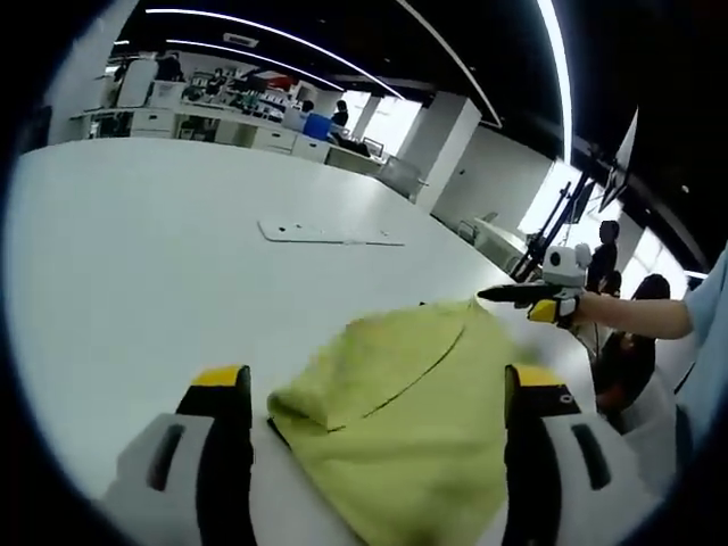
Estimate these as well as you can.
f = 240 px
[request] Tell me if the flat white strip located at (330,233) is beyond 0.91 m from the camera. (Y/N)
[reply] N
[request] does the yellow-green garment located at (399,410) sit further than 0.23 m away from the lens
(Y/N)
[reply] N
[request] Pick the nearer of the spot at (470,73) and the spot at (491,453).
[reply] the spot at (491,453)
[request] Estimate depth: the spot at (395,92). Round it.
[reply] 4.8 m
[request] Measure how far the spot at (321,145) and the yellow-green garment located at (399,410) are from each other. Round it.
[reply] 2.4 m
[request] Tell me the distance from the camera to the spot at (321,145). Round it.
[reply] 2.1 m
